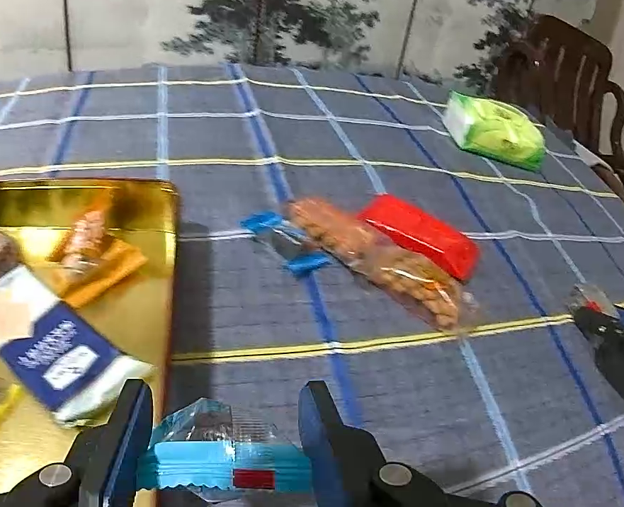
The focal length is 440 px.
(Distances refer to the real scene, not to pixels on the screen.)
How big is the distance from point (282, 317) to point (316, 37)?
1.056m

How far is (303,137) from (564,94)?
1.435 metres

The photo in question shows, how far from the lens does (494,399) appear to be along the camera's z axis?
0.892ft

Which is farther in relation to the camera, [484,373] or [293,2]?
[293,2]

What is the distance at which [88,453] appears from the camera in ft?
0.237

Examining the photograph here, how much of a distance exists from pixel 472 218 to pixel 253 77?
36.9 cm

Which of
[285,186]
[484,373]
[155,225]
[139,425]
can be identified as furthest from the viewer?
[285,186]

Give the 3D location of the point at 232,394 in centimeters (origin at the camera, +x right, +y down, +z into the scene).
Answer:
(-4.4, 8.0, 23.6)

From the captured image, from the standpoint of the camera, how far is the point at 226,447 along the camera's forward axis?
92 mm

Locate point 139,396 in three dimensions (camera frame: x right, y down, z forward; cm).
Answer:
(-4.1, 3.4, 9.5)

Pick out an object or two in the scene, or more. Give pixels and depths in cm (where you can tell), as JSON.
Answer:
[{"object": "red packet", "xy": [418, 234], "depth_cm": 36.4}, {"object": "blue packet", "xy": [285, 243], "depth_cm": 31.4}, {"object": "small blue-edged clear snack packet", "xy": [222, 456]}]

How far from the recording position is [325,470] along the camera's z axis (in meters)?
0.084

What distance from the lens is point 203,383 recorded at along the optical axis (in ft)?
0.774

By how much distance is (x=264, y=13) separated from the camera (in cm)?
101.7

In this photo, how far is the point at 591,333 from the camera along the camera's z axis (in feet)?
1.083

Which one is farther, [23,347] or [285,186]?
[285,186]

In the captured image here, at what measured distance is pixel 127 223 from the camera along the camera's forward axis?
30.3 centimetres

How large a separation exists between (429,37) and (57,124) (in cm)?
121.4
